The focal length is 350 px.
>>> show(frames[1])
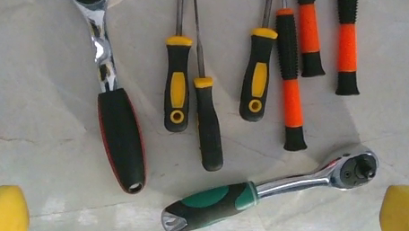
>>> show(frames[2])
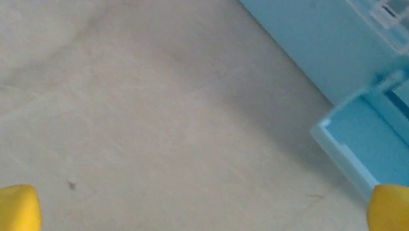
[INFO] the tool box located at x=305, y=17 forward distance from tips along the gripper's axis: 0.102 m
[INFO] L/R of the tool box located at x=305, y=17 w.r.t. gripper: right
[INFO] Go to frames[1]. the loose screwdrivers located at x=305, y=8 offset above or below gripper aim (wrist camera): up: 0.008 m
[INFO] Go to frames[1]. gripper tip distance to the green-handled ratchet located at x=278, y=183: 0.167 m
